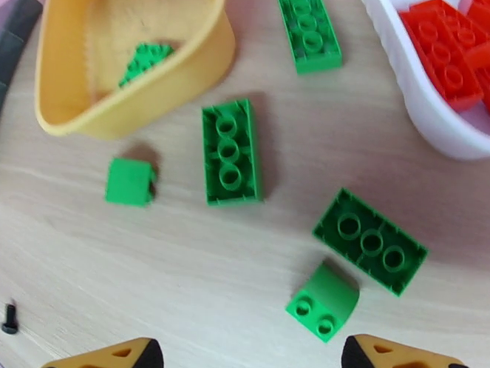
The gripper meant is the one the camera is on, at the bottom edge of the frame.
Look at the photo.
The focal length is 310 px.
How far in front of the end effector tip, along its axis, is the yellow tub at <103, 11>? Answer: 275 mm
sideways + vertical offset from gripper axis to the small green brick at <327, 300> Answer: 41 mm right and 35 mm down
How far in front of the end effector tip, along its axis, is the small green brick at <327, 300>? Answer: 58 mm
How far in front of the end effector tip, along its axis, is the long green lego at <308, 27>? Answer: 160 mm
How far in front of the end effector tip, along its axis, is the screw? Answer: 94 mm
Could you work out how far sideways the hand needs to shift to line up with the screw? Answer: 272 mm left
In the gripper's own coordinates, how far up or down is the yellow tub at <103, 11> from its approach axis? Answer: 148 mm up
